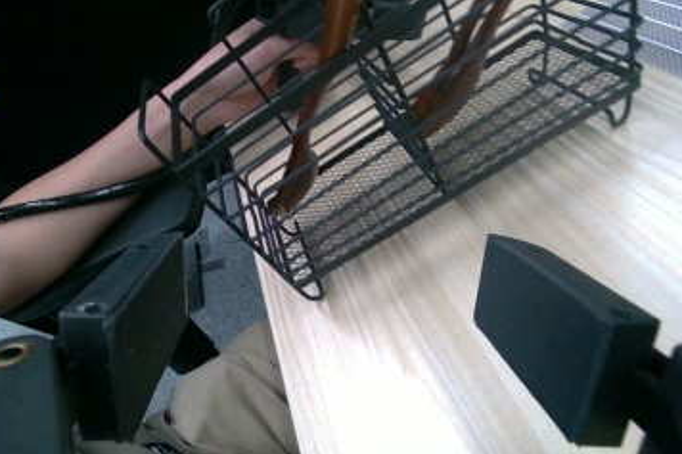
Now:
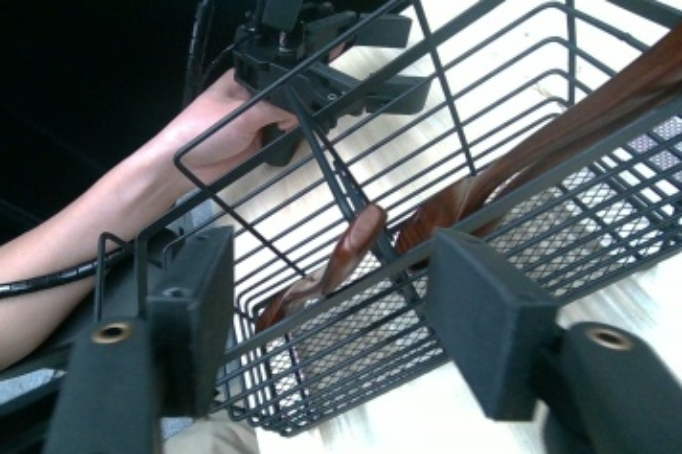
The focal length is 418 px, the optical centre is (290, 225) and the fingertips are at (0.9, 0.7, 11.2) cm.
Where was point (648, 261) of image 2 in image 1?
[602, 104]
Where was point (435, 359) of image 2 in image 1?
[433, 202]
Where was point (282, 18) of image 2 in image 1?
out of view
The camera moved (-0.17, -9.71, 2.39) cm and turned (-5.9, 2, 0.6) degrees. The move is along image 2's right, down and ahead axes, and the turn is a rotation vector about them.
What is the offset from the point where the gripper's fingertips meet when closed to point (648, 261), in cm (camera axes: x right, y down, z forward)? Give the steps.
In image 1: (602, 104)
Lens distortion: small
With the camera's turn undone = (602, 104) rotated by (5.9, -2, -0.6) degrees = (589, 56)
Shift in y = 56 - 261 = -205 px
Pixels from centre = 56 - 225 = -169 px
Depth = (focal length * move down - pixels from centre * move ahead) / shift = (418 * (-9.71) - (-169) * 2.39) / (-205) = (-4058.78 - (-403.91)) / (-205) = -3654.87 / (-205) = 17.8 cm
Right of the camera: about 15.4 cm
Down from the camera: about 1.6 cm
Offset = (right, down, depth) - fingertips = (15.4, 1.6, 17.8) - (0.9, 0.7, 11.2) = (14.5, 0.9, 6.6) cm
Between the fingers? no
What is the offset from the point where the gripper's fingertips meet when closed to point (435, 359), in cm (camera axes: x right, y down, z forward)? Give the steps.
In image 1: (433, 202)
Lens distortion: small
With the camera's turn undone = (433, 202) rotated by (5.9, -2, -0.6) degrees = (418, 158)
Shift in y = 158 - 359 = -201 px
Pixels from centre = 158 - 225 = -67 px
Depth = (focal length * move down - pixels from centre * move ahead) / shift = (418 * (-9.71) - (-67) * 2.39) / (-201) = (-4058.78 - (-160.13)) / (-201) = -3898.65 / (-201) = 19.4 cm
Right of the camera = (x - centre x) * depth / focal length = (435 - 290) * 19.4 / 418 = 6.7 cm
Down from the camera = (y - centre y) * depth / focal length = (359 - 225) * 19.4 / 418 = 6.2 cm
Offset = (right, down, depth) - fingertips = (6.7, 6.2, 19.4) - (0.9, 0.7, 11.2) = (5.8, 5.5, 8.2) cm
Between the fingers? no
